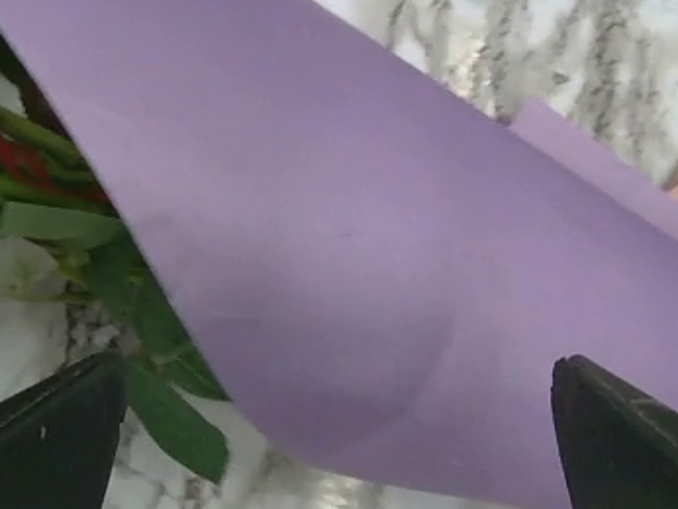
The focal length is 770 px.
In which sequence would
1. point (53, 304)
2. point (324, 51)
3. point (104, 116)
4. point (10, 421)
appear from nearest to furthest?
point (10, 421) → point (104, 116) → point (324, 51) → point (53, 304)

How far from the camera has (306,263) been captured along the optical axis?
165 millimetres

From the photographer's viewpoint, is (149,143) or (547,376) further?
(547,376)

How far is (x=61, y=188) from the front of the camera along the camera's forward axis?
0.196 meters

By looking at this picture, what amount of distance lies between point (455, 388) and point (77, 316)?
122 mm

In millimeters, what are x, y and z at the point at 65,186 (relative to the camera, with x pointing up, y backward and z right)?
(17, -198, -69)

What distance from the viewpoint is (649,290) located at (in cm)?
21.4

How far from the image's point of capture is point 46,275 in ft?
0.775

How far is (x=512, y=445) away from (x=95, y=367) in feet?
0.375

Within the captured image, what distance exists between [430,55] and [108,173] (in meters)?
0.166

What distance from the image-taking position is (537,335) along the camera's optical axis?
0.194m

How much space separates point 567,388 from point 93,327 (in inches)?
6.12

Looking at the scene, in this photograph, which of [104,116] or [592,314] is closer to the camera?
[104,116]

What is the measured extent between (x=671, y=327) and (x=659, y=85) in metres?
0.140

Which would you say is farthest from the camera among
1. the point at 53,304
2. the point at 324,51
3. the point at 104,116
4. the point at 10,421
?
the point at 53,304

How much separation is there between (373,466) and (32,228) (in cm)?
10.1

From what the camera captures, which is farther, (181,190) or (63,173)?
(63,173)

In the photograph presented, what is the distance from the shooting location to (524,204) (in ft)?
0.650

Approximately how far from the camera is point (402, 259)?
0.569 feet

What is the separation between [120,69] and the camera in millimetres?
152

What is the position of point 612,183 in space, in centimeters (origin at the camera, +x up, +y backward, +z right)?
(2.8, -29.2, 10.5)

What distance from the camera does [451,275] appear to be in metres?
0.180

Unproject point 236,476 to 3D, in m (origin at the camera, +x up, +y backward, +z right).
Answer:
(-0.073, -0.251, -0.034)
